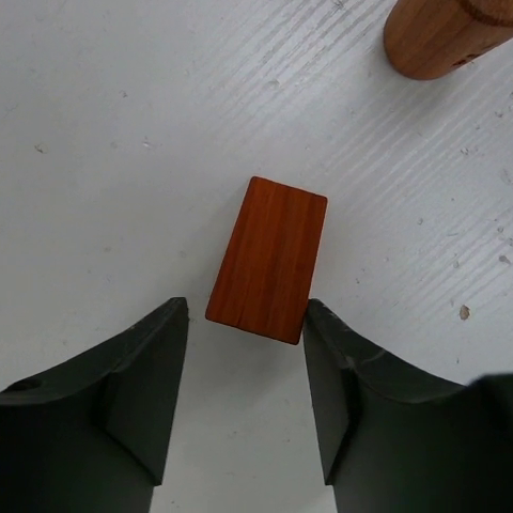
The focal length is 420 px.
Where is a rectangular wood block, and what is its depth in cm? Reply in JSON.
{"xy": [261, 289], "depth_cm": 13.5}
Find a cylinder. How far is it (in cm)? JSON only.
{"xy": [432, 36], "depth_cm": 10.4}
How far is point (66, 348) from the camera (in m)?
0.175
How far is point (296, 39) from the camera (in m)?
0.141
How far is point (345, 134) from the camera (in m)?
0.147
